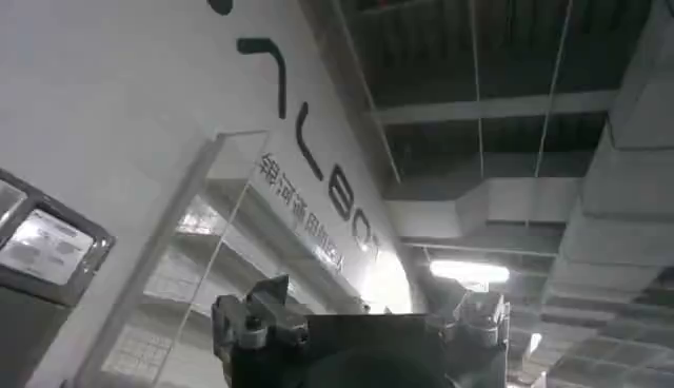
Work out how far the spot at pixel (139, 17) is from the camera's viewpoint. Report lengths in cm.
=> about 152.9 cm
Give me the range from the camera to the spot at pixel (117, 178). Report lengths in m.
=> about 1.456 m
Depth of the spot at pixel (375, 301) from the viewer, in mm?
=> about 4186 mm
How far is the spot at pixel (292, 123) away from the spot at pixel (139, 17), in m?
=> about 1.232 m
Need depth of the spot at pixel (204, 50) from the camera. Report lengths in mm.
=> about 1865 mm
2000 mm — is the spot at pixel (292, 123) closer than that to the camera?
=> no
